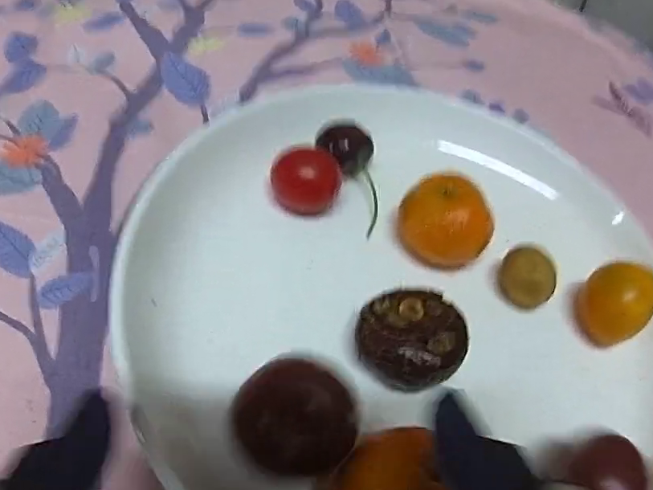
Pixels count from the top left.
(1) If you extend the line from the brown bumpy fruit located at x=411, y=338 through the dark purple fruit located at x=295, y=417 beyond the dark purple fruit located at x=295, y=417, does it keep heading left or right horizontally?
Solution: Left.
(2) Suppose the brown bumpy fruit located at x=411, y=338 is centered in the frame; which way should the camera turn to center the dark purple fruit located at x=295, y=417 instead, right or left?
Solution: Left.
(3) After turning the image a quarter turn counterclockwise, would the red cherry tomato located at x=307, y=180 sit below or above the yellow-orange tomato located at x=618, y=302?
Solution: Below.
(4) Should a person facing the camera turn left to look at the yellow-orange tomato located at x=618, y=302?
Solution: Yes.
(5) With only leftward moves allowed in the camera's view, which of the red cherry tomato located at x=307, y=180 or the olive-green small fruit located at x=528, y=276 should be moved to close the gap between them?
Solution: The olive-green small fruit.
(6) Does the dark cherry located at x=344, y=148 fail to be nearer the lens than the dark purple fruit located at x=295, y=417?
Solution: Yes.
